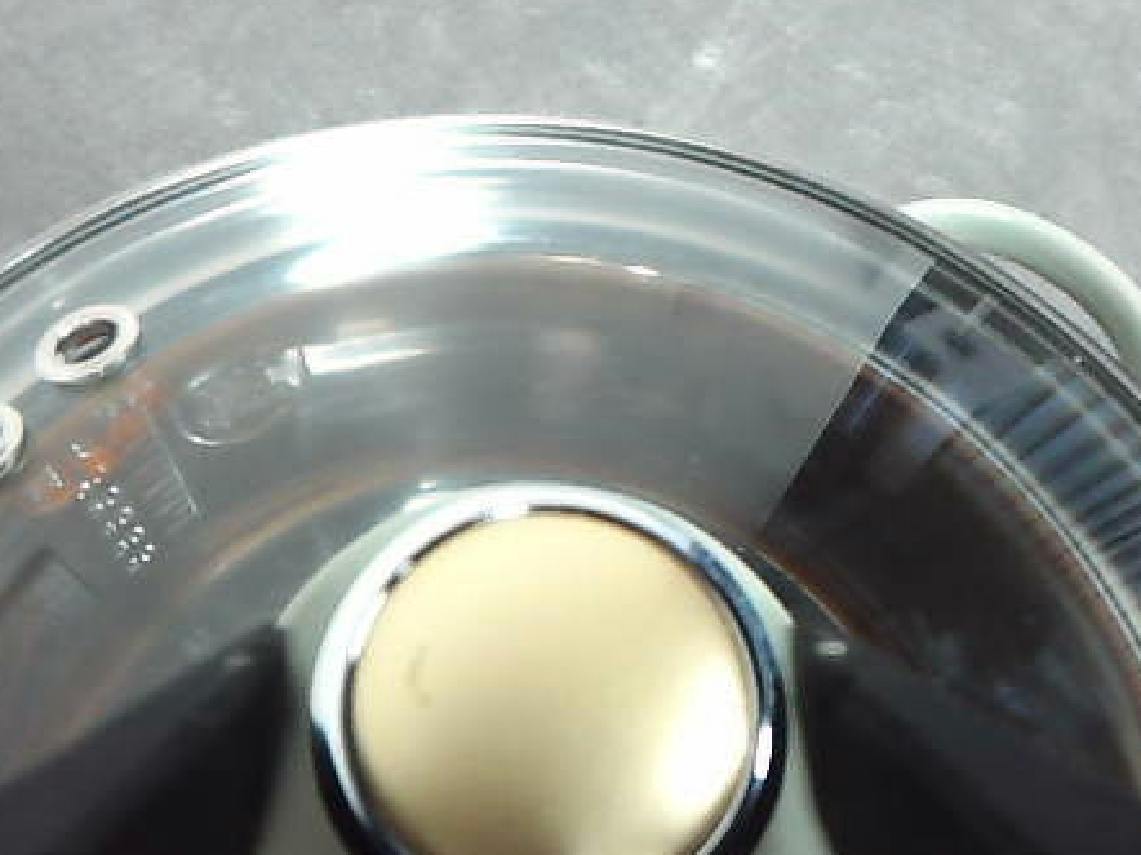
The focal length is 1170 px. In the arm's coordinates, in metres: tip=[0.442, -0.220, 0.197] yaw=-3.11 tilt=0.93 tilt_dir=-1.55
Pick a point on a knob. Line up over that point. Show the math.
Knob: pixel (558, 703)
Where the gripper would land: (537, 658)
Error right in the image: about 0.002 m
Error up in the image: about -0.012 m
Image right, in the arm's axes = (cos(yaw), sin(yaw)) = (cos(-3.11), sin(-3.11)) = (-1.000, -0.032)
Image up, in the arm's axes = (-sin(yaw), cos(yaw)) = (0.032, -1.000)
Move = error right * image right + error up * image up = 0.002 * (-1.000, -0.032) + (-0.012) * (0.032, -1.000) = (-0.002, 0.012) m
New position = tip + move = (0.442, -0.220) + (-0.002, 0.012) = (0.440, -0.208) m
Distance to move = sqrt((-0.002)^2 + 0.012^2) = 0.012 m
Lined up to begin with (within 0.02 m)? 0.012 < 0.02, so yes
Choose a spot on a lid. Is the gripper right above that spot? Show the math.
Lid: pixel (471, 316)
Where the gripper would land: (537, 658)
Error right in the image: about -0.011 m
Error up in the image: about 0.081 m
Image right, in the arm's axes = (cos(yaw), sin(yaw)) = (cos(-3.11), sin(-3.11)) = (-1.000, -0.032)
Image up, in the arm's axes = (-sin(yaw), cos(yaw)) = (0.032, -1.000)
Move = error right * image right + error up * image up = -0.011 * (-1.000, -0.032) + 0.081 * (0.032, -1.000) = (0.014, -0.081) m
New position = tip + move = (0.442, -0.220) + (0.014, -0.081) = (0.456, -0.301) m
Distance to move = sqrt(0.014^2 + (-0.081)^2) = 0.082 m
Lined up (within 0.02 m)? 0.082 >= 0.02, so no
